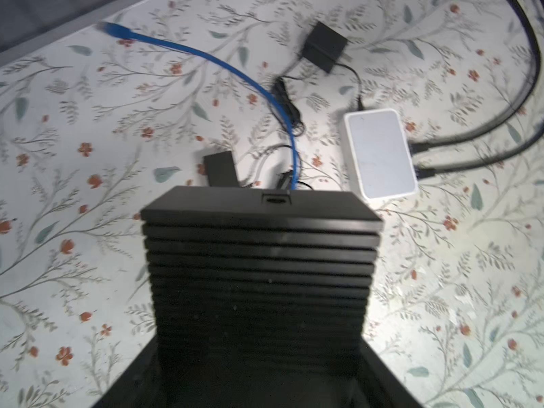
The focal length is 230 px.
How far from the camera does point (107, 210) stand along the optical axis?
25.1 cm

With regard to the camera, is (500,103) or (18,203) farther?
(500,103)

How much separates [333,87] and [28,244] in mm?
411

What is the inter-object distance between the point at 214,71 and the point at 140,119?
0.112 m

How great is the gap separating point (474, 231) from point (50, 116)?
1.782 ft

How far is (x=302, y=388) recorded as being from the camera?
0.077 m

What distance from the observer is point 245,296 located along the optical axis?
0.067 m

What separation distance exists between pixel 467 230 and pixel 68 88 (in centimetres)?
53.0

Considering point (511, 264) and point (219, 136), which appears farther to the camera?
point (511, 264)

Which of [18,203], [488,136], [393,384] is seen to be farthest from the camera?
[488,136]

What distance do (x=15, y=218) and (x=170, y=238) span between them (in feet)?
1.028

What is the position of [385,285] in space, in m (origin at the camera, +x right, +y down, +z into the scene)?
(0.133, 0.090, 0.282)

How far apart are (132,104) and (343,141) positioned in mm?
271

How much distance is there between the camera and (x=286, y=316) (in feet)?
0.227

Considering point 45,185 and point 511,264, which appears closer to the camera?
point 45,185

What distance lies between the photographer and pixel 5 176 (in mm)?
241

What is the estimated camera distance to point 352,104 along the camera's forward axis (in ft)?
1.044

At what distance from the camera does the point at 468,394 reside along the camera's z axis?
274 millimetres

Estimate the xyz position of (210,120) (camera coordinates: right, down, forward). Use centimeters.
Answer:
(-7.9, -9.9, 28.7)

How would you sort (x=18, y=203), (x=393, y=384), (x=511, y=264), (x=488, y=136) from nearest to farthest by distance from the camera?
(x=393, y=384), (x=18, y=203), (x=511, y=264), (x=488, y=136)

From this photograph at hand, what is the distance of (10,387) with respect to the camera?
0.210 m

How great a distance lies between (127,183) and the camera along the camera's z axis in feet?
0.853

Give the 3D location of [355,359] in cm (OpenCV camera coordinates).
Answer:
(2.6, 4.6, 7.5)
